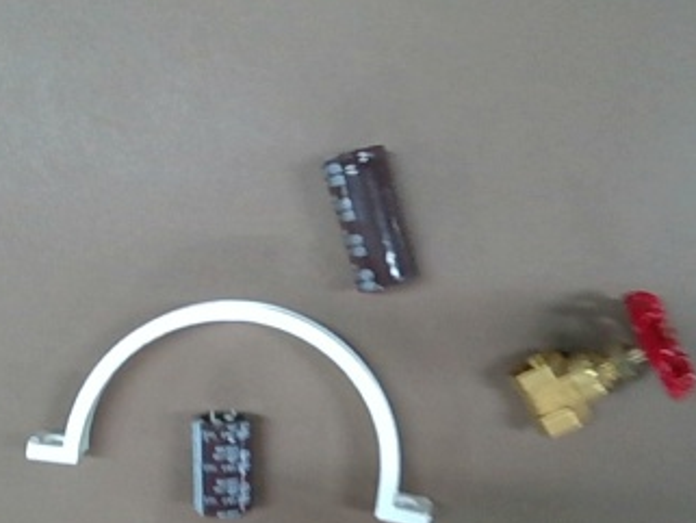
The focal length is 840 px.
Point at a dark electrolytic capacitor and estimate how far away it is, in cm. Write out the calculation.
Location: (358, 174)
Edge pixels: (352, 150), (390, 286)
Size in the image = sqrt((390 - 352)^2 + (286 - 150)^2) = 141 px
Real size ≈ 6.2 cm
Depth = focal length * real size / size in the image = 840 * 6.2 / 141 = 36.9 cm
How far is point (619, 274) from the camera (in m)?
0.396
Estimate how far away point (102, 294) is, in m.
0.412
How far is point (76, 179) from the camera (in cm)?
40.1
